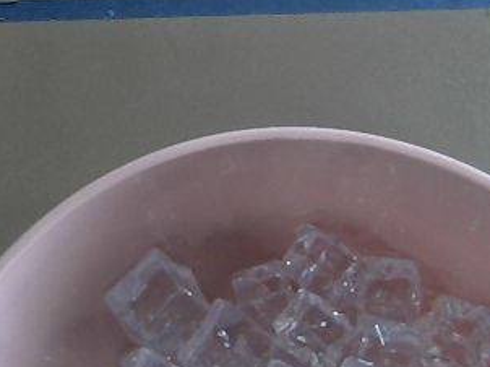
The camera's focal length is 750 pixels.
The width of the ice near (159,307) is 3 cm.
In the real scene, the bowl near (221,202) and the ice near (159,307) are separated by 4 cm, point to point.
